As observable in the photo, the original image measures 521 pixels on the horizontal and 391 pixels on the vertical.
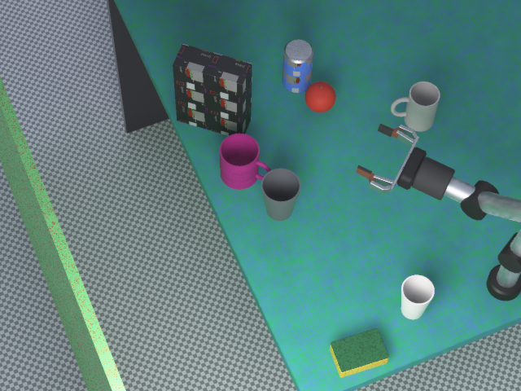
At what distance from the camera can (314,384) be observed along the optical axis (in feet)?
8.225

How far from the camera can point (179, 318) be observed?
3270 mm

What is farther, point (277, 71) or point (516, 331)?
point (516, 331)

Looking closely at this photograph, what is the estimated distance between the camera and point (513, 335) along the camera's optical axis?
10.703ft

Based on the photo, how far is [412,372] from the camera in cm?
320.6

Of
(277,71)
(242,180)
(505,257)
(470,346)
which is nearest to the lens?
(505,257)

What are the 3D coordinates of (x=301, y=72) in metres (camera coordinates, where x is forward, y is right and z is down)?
(2.786, 0.091, -0.272)

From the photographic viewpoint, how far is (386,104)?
112.02 inches

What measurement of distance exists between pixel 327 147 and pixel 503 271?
1.632 feet

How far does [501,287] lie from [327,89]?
0.588m

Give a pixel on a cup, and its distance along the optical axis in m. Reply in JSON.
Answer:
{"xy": [280, 193], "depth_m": 2.703}

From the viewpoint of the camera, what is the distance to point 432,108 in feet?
8.989

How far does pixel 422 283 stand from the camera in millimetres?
2543

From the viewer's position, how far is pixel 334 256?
2.651m

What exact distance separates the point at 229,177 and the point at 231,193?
4.6 cm

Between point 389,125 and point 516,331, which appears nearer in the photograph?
point 389,125

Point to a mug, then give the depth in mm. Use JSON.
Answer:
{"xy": [240, 161], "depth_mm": 2759}

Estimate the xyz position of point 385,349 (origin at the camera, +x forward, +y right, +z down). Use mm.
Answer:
(2508, 250, 309)

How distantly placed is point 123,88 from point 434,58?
2.934ft
